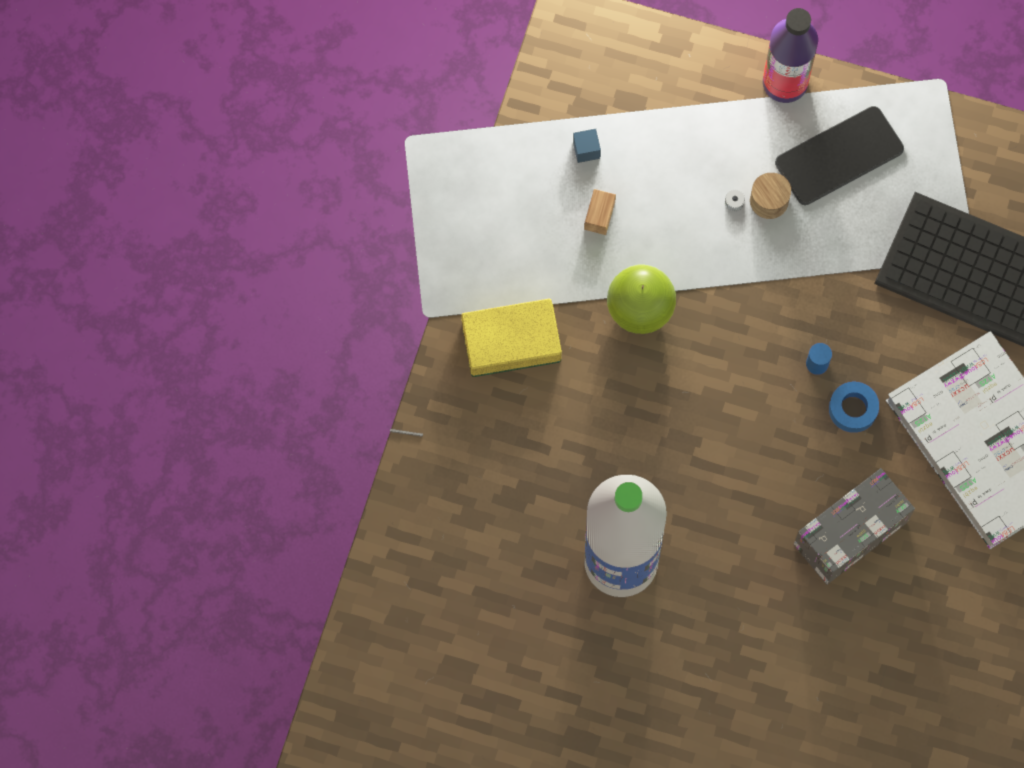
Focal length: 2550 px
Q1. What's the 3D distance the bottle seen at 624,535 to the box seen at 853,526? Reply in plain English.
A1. Roughly 0.34 meters.

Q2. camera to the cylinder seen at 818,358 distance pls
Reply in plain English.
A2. Close to 3.08 meters.

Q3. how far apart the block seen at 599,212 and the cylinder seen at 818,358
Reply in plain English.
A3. ~0.33 meters

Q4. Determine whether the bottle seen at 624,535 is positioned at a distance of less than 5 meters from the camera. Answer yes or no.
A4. yes

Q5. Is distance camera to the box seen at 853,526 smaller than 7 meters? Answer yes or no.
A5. yes

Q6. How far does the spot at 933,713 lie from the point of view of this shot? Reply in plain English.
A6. 2.99 meters, roughly.

